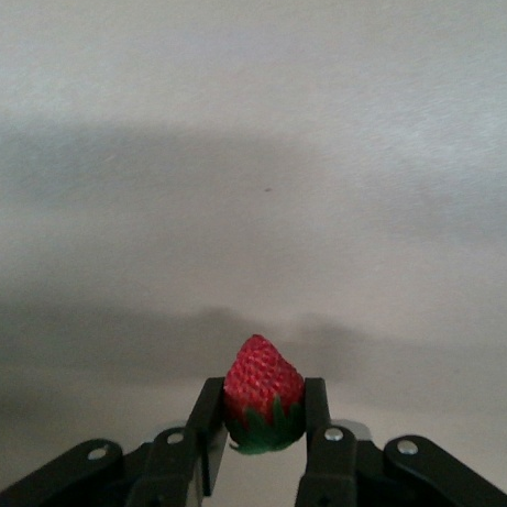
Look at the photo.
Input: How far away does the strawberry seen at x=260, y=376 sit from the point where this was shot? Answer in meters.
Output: roughly 0.146 m
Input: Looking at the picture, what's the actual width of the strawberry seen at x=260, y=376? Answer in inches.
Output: roughly 1.1 in
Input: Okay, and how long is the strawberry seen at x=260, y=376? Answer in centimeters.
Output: roughly 4.0 cm
